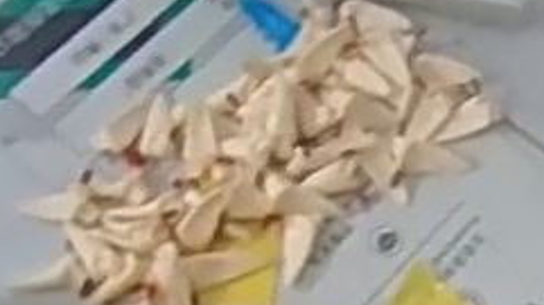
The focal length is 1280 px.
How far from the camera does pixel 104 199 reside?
0.259 m

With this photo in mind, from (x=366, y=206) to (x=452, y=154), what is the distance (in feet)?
0.069

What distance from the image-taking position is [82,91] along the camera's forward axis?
0.276 meters

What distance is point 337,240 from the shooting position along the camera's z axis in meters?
0.255

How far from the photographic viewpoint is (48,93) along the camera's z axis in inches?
10.82

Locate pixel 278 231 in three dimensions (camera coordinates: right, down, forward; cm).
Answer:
(0.1, 1.6, 25.4)

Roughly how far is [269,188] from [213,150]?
0.015 meters

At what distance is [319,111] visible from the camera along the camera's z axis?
0.863 ft

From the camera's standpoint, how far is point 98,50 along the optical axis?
0.281 m

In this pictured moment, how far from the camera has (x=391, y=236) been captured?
25.5 cm

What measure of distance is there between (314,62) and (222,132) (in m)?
0.024

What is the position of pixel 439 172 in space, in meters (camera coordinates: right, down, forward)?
(0.034, 0.004, 0.259)

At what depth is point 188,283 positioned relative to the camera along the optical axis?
9.77 inches

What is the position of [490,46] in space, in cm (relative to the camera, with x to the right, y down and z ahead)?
(4.7, -2.3, 27.2)

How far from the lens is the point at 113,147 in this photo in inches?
10.36

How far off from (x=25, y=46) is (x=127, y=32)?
21 mm

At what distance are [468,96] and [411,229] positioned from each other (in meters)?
0.030

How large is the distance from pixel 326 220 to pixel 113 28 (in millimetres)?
67
